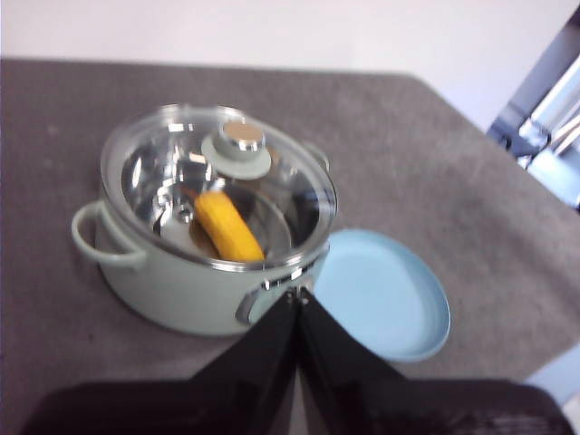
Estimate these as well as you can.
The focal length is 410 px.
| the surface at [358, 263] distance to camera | 58.3 cm. |
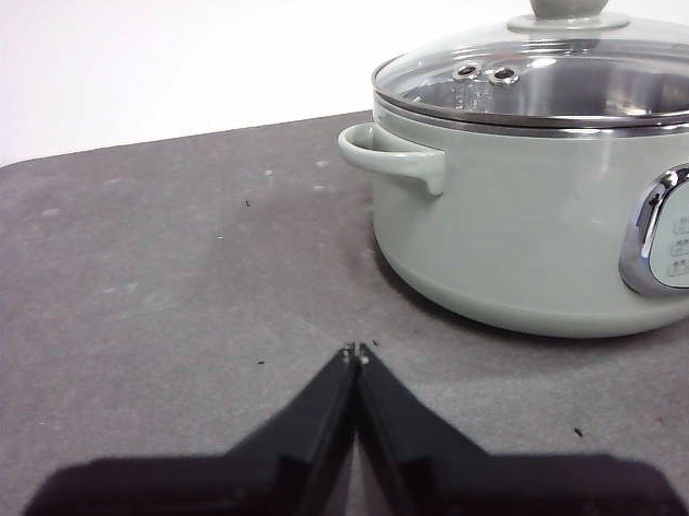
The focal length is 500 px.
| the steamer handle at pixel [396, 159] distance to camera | 26.0 cm. |
